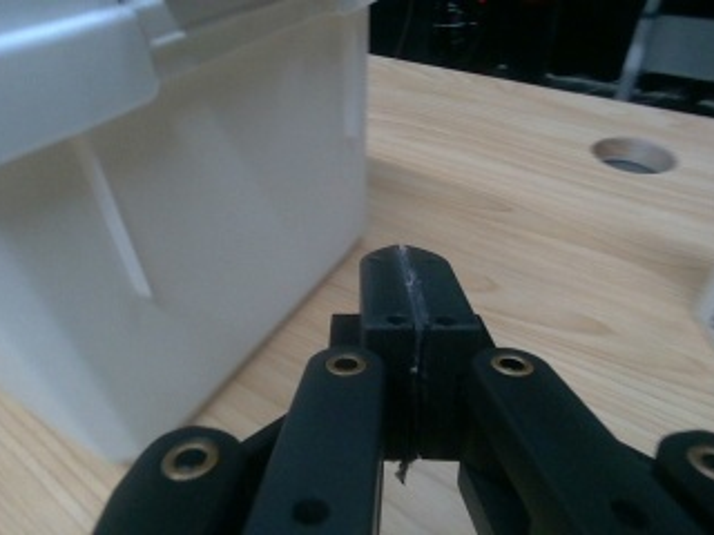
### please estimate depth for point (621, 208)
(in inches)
About 10.5 in from the camera.

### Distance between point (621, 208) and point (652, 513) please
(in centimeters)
Straight line: 25.6 cm.

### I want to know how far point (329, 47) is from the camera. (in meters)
About 0.160 m from the camera.

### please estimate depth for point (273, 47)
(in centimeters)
Somewhere near 13.8 cm.

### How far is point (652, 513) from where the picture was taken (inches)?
The depth is 1.8 in.

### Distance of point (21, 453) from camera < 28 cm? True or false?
true

